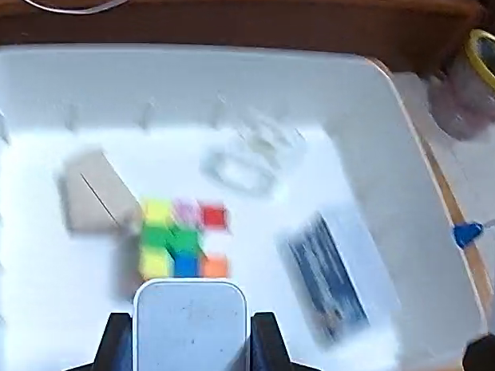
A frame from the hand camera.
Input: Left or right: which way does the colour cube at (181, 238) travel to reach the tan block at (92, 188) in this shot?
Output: Left.
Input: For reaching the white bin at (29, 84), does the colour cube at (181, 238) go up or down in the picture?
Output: Up.
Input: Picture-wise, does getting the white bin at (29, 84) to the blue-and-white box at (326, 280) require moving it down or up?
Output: Down.
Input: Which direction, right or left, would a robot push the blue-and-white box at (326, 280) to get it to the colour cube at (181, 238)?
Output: Left.
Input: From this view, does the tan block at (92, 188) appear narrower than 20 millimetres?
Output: Nope.
